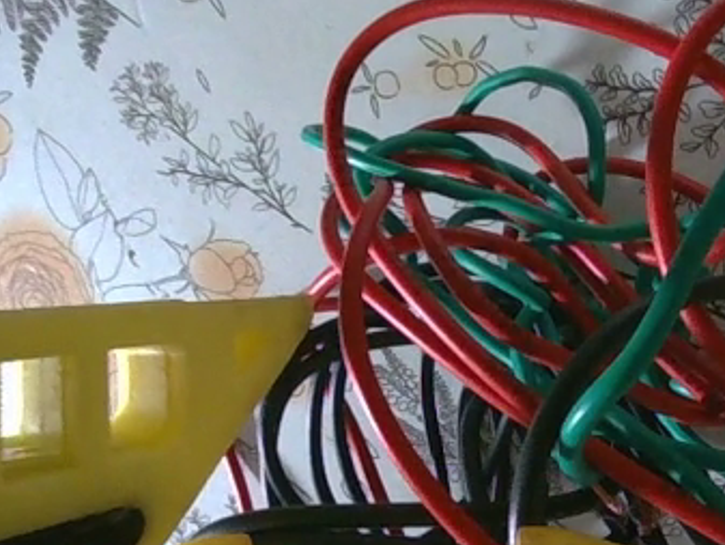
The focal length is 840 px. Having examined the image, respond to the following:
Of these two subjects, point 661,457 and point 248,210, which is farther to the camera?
point 248,210

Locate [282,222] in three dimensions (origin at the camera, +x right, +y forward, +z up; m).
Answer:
(-0.018, 0.188, 0.011)

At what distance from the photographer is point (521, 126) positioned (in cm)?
15.7

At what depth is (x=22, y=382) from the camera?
3.21 inches

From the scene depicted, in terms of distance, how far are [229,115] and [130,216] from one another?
0.036m

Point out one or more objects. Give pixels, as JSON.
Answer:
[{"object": "cables", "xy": [650, 294]}]

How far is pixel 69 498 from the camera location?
8.1cm

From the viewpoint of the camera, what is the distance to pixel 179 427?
9.1cm

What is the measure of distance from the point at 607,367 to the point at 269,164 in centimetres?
10.7

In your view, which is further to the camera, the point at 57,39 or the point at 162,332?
the point at 57,39

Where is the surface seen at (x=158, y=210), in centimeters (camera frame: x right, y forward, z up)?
(-4.8, 19.8, 1.5)

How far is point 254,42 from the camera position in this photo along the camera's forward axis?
183 millimetres

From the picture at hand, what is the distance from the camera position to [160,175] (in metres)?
0.197

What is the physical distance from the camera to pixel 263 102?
0.184 metres

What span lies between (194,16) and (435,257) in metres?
0.097

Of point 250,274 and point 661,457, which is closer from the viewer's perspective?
point 661,457

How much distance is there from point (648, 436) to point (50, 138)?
0.159 metres

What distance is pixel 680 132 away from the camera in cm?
15.5
